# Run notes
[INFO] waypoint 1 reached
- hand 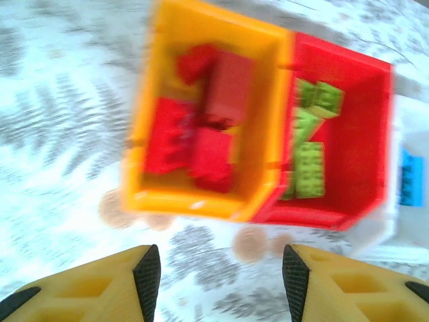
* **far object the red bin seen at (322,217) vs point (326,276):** the red bin seen at (322,217)
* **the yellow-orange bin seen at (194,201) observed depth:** 9in
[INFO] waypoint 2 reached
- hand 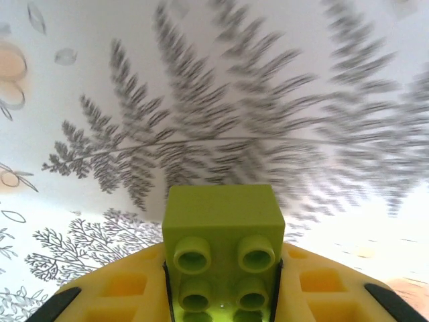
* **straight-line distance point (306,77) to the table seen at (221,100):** 1in
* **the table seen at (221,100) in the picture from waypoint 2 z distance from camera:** 3in
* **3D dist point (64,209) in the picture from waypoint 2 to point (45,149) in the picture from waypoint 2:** 1in
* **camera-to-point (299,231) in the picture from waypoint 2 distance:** 4in
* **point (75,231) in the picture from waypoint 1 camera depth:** 10in
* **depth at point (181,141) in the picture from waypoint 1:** 9in
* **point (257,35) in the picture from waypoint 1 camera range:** 9in
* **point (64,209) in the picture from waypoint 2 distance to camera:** 4in
